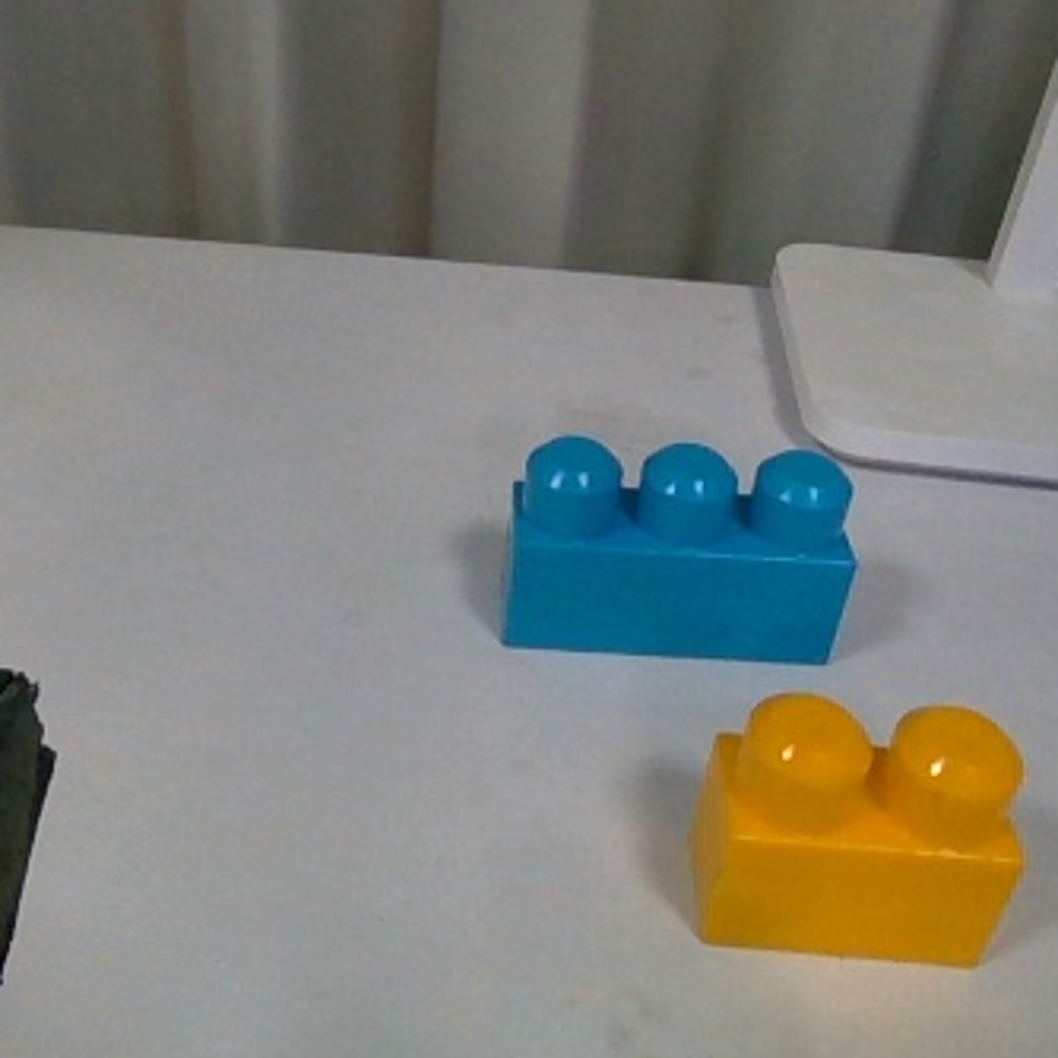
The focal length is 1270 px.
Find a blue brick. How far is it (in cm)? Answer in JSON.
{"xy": [682, 565], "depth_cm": 35.1}
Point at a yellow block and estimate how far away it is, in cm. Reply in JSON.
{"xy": [837, 847], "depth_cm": 26.7}
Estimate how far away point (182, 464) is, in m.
0.447
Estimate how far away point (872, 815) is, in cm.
27.1
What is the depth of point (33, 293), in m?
0.554
